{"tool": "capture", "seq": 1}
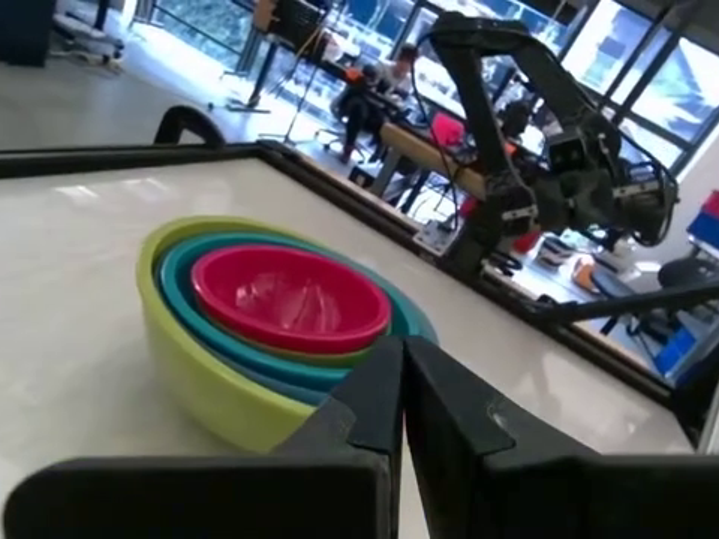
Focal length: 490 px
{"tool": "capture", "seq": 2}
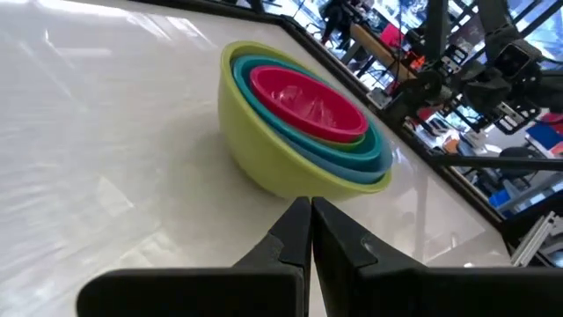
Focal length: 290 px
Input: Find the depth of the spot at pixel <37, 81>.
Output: Roughly 9.5in.
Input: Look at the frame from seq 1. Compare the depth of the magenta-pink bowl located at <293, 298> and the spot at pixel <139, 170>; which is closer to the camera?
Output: Looks like the magenta-pink bowl located at <293, 298>.
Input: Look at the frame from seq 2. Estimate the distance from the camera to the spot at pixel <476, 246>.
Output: I'd estimate 19.9in.
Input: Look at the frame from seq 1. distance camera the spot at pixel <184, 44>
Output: It's about 125.3in away.
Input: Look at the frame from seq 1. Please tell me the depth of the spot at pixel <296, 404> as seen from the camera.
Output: It's about 8.1in away.
